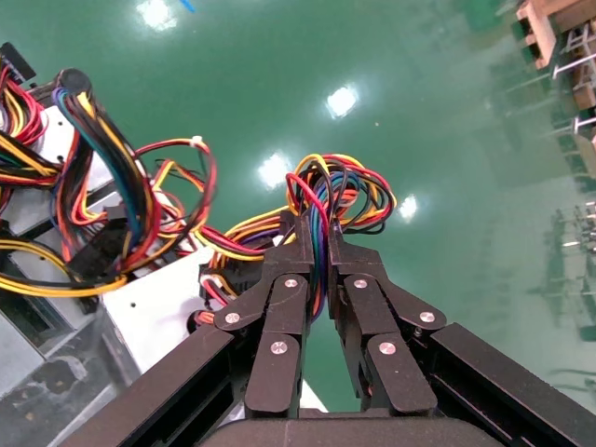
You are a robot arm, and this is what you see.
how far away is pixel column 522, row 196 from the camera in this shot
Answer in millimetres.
3991
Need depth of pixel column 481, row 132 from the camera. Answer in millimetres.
3561
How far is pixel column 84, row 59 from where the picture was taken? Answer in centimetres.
125.7
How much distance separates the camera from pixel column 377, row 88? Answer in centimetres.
246.8
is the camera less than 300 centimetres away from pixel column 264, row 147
Yes
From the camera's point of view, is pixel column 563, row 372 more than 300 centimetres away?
Yes
